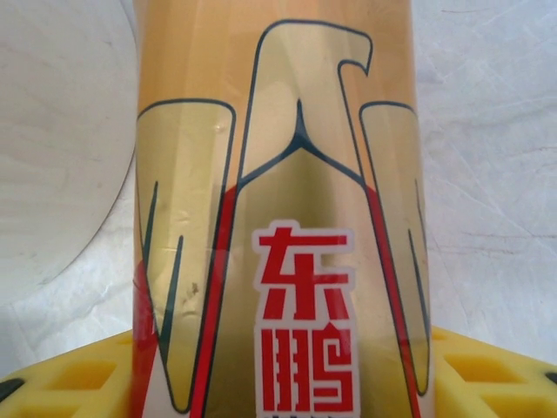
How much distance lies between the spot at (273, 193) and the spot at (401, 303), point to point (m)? 0.030
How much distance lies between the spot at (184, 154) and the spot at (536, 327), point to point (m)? 0.154
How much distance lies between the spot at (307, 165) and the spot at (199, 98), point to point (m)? 0.024
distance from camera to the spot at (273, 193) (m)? 0.061
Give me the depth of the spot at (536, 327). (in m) 0.137
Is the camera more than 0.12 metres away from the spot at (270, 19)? no
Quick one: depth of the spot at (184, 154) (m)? 0.062
